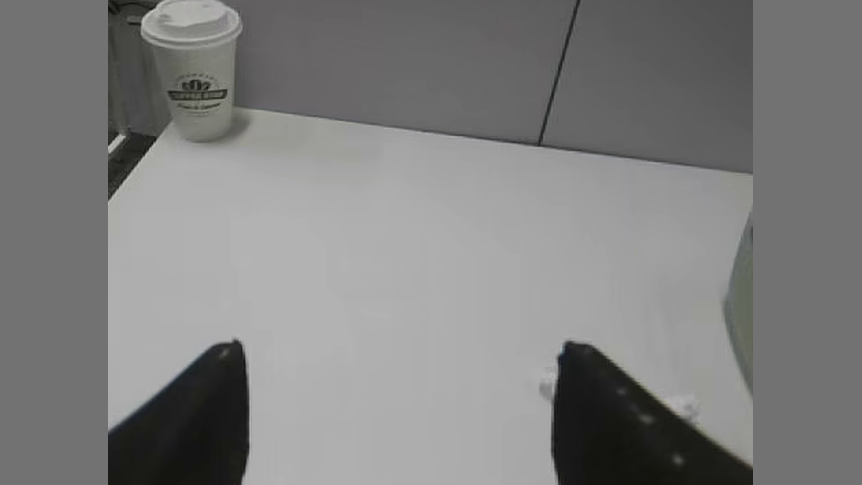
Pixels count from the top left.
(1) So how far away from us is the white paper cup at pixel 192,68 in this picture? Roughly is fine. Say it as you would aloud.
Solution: Sixty centimetres.
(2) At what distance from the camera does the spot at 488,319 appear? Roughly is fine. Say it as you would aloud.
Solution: Fifty-three centimetres.
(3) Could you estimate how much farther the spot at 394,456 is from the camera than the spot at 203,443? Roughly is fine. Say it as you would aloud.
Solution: Thirty-four centimetres.
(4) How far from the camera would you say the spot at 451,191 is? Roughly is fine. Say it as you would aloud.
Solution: Sixty-five centimetres.
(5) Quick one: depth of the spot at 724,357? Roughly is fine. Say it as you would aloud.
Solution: Fifty-four centimetres.
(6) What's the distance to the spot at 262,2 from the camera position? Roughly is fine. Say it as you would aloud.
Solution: Sixty-four centimetres.
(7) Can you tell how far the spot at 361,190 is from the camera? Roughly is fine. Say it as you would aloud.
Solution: Sixty-four centimetres.
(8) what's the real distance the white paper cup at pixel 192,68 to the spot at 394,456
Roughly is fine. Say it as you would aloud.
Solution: Thirty-nine centimetres.
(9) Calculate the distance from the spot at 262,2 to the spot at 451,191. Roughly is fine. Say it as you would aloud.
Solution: Twenty-six centimetres.
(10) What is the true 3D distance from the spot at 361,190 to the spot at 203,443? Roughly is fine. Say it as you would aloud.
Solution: Fifty-five centimetres.
